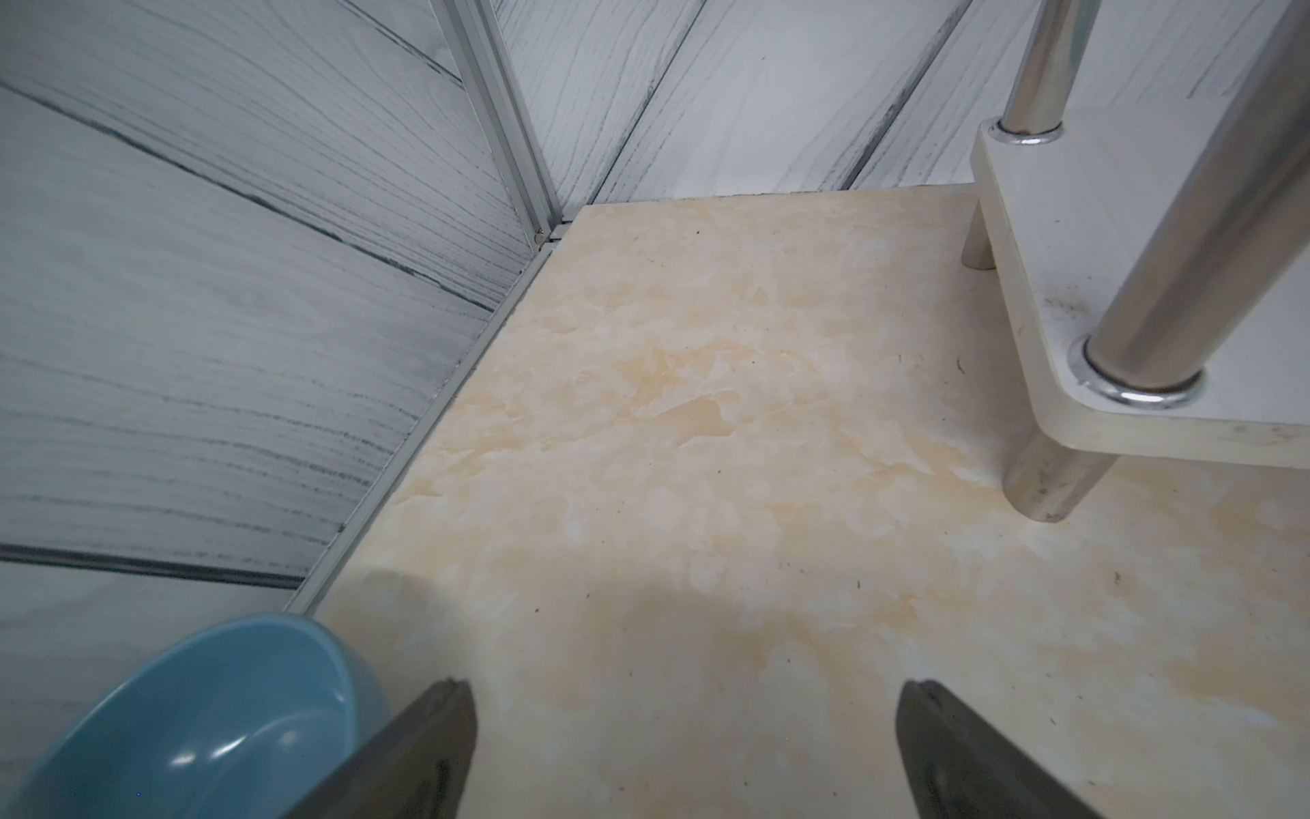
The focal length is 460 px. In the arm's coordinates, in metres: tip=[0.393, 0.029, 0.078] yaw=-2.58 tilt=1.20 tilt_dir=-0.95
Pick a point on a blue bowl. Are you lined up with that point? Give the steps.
Blue bowl: pixel (239, 718)
Going straight down, the gripper lands at: (703, 756)
Offset right in the image ≈ -0.171 m
Offset up in the image ≈ 0.014 m
Image right, in the arm's axes = (cos(yaw), sin(yaw)) = (cos(-2.58), sin(-2.58)) = (-0.846, -0.533)
Image up, in the arm's axes = (-sin(yaw), cos(yaw)) = (0.533, -0.846)
Move = offset right × image right + offset up × image up = -0.171 × (-0.846, -0.533) + 0.014 × (0.533, -0.846) = (0.152, 0.079) m
Goal = tip + move = (0.393, 0.029) + (0.152, 0.079) = (0.545, 0.108) m
Distance to move = √(0.152² + 0.079²) = 0.171 m
Lined up (within 0.02 m)? 0.171 ≥ 0.02, so no
